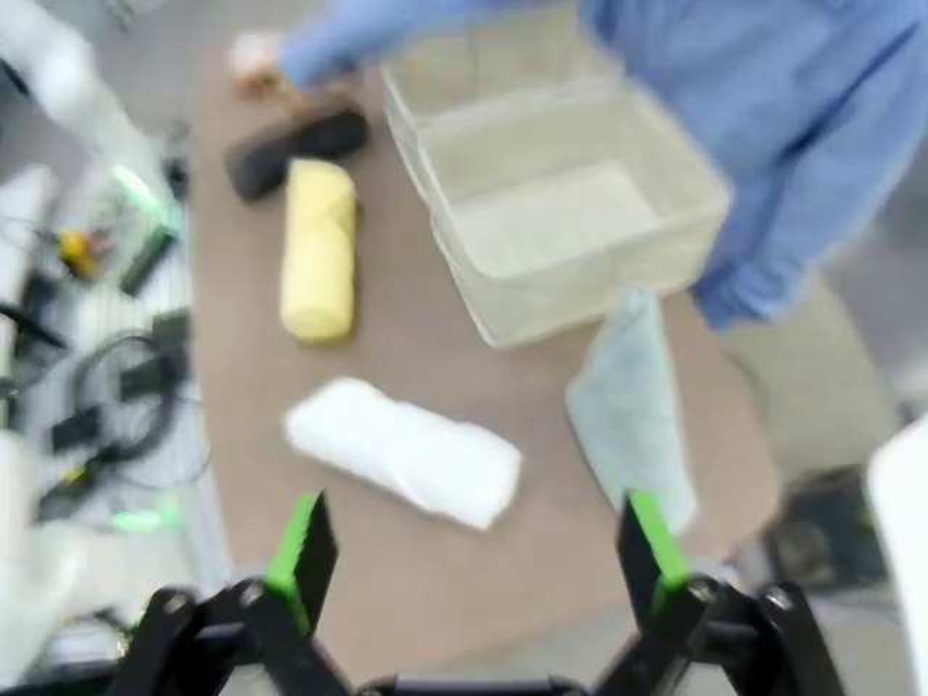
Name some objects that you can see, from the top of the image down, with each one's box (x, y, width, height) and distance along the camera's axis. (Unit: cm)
- clear plastic container: [418, 84, 311, 264]; 64.9 cm
- black rolled towel: [226, 109, 144, 93]; 64.9 cm
- yellow rolled towel: [280, 161, 75, 181]; 53.4 cm
- light blue cloth: [566, 287, 133, 248]; 41.9 cm
- white rolled towel: [284, 378, 237, 153]; 45.8 cm

